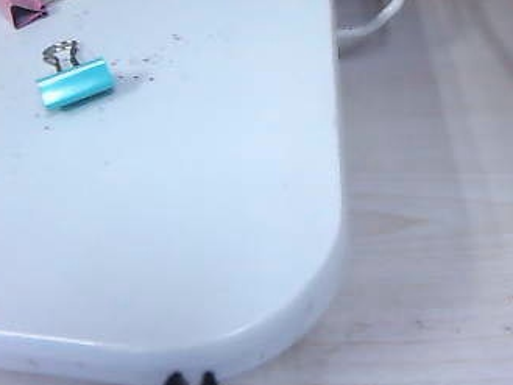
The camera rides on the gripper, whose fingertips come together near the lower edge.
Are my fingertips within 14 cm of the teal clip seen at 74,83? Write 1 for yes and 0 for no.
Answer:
0
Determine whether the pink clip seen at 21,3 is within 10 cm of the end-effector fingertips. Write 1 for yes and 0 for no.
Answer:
0
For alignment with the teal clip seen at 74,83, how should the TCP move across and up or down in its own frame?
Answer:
6.4 cm left / 4.7 cm down
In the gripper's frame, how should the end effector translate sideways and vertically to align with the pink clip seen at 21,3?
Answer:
10.4 cm left / 4.5 cm down
